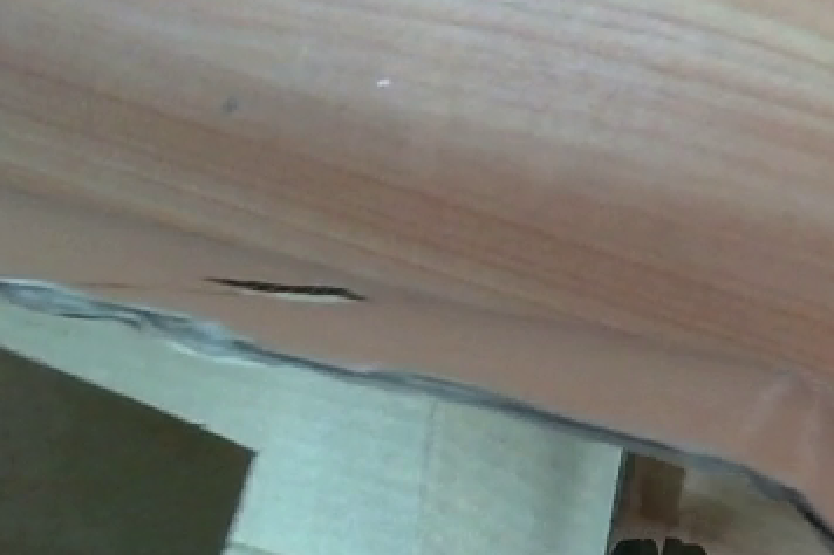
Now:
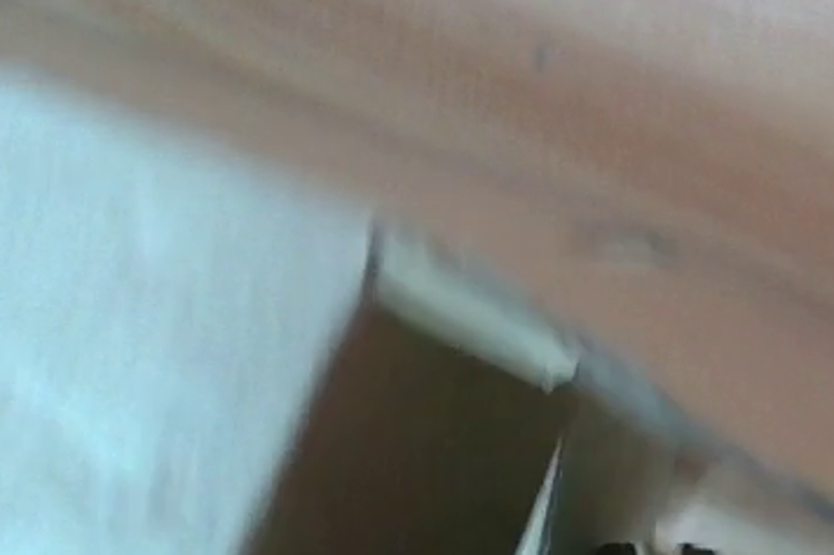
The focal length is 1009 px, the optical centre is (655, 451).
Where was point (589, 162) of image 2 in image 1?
[295, 208]
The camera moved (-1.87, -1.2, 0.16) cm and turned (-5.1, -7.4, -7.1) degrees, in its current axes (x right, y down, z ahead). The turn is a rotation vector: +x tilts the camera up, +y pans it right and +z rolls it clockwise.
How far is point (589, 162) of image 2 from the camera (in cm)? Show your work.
Match in image 1: (295, 208)
Lens distortion: small
With the camera's turn undone = (295, 208) rotated by (5.1, 7.4, 7.1) degrees = (466, 86)
Shift in x = 466 - 589 = -123 px
Pixels from centre = 466 - 655 = -189 px
Depth = (focal length * move right - pixels from centre * move ahead) / shift = (1009 * (-1.87) - (-189) * 0.16) / (-123) = (-1886.83 - (-30.24)) / (-123) = -1856.59 / (-123) = 15.1 cm
